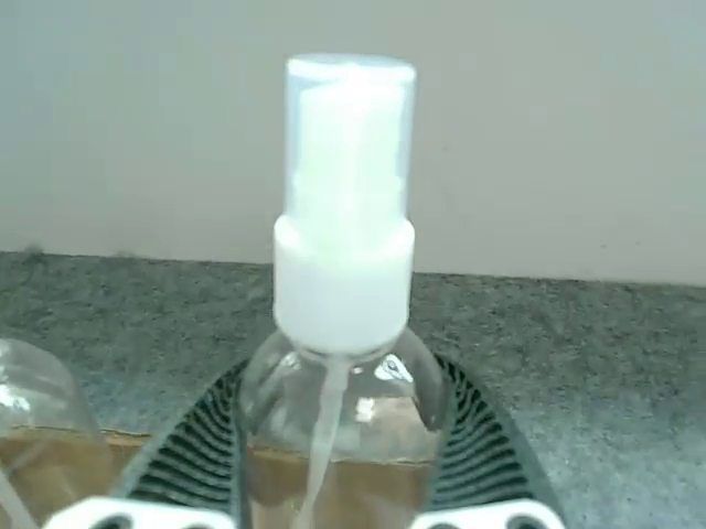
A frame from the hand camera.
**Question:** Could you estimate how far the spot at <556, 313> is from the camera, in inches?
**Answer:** 10.4 inches

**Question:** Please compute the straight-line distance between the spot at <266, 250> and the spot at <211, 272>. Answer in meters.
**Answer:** 0.035 meters

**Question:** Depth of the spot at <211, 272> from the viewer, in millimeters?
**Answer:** 300 millimeters

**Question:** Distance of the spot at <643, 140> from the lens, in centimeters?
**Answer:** 24.3 centimeters

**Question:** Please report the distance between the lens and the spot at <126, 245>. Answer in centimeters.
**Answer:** 31.2 centimeters

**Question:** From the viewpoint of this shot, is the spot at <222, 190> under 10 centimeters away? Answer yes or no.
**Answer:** no

